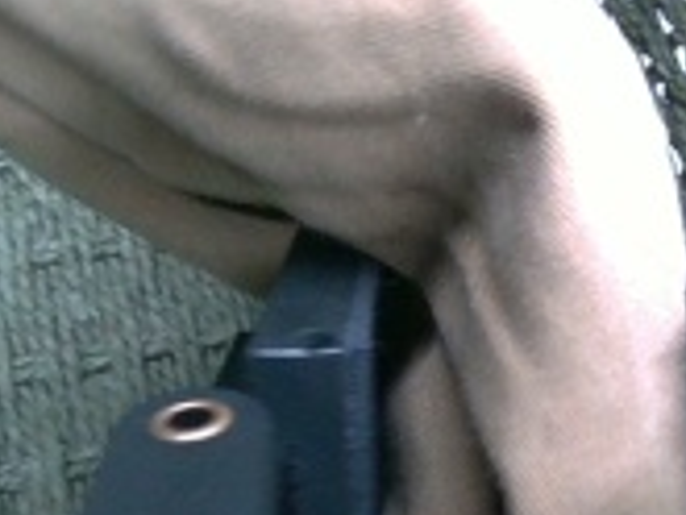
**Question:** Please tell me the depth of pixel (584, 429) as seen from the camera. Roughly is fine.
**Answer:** ~78 mm.

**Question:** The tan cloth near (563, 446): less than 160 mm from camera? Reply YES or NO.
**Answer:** YES.

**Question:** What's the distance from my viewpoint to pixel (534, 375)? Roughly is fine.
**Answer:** ~81 mm.

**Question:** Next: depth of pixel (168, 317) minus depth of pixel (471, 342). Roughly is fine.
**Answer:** ~119 mm.

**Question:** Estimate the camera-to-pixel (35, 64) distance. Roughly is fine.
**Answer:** ~96 mm.

